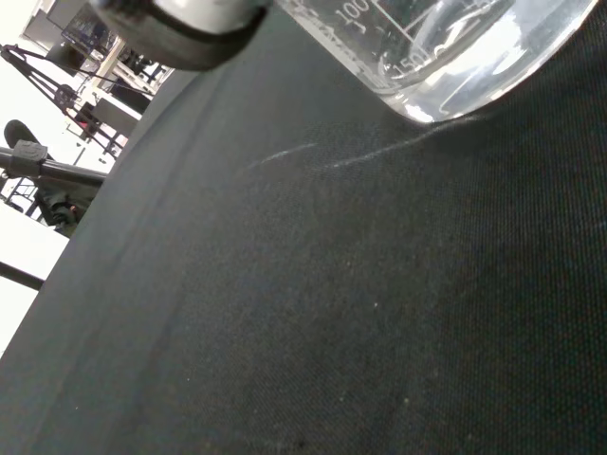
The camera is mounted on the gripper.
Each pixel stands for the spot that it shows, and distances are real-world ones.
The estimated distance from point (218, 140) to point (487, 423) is two hundred fifty-five millimetres.
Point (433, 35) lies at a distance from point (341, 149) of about sixty millimetres.
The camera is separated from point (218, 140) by three hundred eighteen millimetres.
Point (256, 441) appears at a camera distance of one hundred thirty-one millimetres.
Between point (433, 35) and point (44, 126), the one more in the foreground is point (433, 35).
